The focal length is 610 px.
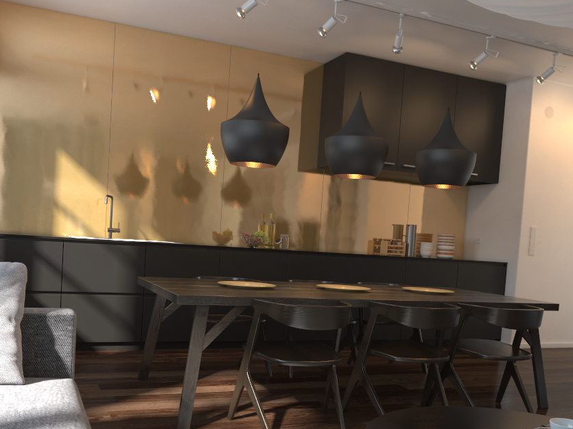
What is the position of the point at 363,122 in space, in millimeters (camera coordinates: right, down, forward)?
(482, -574, 3889)

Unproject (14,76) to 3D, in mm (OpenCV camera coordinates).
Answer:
(-2267, -1146, 5172)

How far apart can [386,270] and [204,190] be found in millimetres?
1893

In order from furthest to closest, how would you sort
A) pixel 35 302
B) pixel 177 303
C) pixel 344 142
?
pixel 35 302
pixel 344 142
pixel 177 303

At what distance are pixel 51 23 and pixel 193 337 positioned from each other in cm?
356

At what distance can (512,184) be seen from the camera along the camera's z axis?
6455 millimetres

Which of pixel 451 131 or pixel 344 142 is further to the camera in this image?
pixel 451 131

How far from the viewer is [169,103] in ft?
18.7

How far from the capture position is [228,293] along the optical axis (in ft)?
10.3

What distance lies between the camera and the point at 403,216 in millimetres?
6715

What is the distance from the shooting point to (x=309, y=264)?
547 centimetres

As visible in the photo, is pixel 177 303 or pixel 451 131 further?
pixel 451 131

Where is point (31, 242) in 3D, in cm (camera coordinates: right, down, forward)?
(-191, 21, 454)

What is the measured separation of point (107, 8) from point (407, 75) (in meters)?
2.88

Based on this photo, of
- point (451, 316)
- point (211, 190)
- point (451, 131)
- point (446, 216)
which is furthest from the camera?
point (446, 216)

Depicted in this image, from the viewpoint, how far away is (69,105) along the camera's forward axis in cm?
534

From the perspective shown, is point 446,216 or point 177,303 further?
point 446,216

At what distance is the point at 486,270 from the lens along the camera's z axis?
6.28 m

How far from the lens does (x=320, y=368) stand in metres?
4.61

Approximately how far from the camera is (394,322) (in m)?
4.52

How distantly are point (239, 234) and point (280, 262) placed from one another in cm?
75

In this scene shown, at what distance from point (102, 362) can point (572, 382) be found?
3618 mm

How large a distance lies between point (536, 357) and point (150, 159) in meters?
3.64
